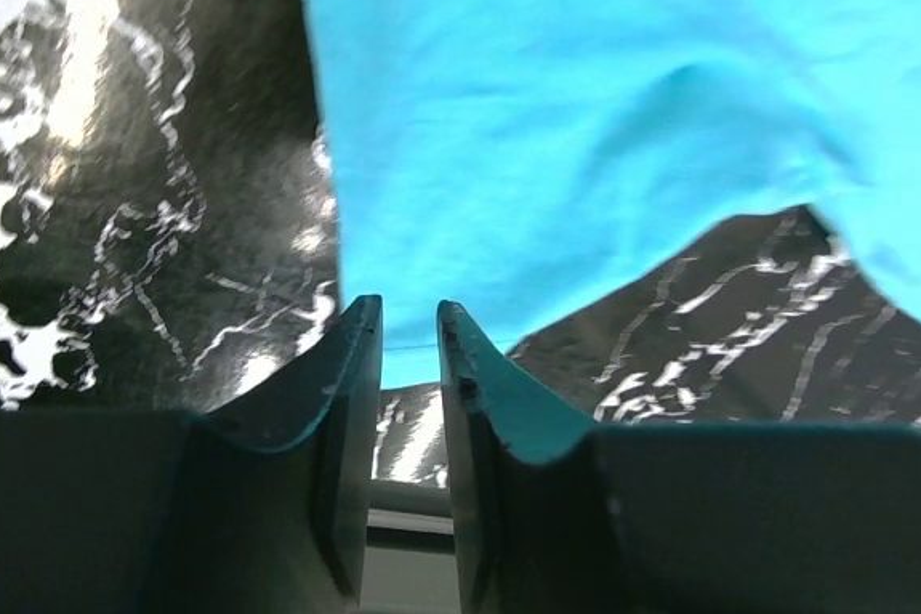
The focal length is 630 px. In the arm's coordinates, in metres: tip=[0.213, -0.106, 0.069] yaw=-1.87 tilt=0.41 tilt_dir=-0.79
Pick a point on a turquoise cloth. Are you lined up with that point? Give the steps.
Turquoise cloth: at (591, 53)
Spot straight below the gripper: (373, 203)
Error right in the picture ≈ 0.068 m
Error up in the picture ≈ 0.046 m
Picture right, in the arm's axes = (cos(yaw), sin(yaw)) = (cos(-1.87), sin(-1.87)) = (-0.295, -0.956)
Picture up, in the arm's axes = (-sin(yaw), cos(yaw)) = (0.956, -0.295)
Move = error right · picture right + error up · picture up = 0.068 · (-0.295, -0.956) + 0.046 · (0.956, -0.295) = (0.024, -0.079) m
Target = tip + move = (0.213, -0.106) + (0.024, -0.079) = (0.237, -0.185) m
Distance to move = √(0.024² + (-0.079)²) = 0.083 m
Lined up (within 0.02 m)? 0.083 ≥ 0.02, so no
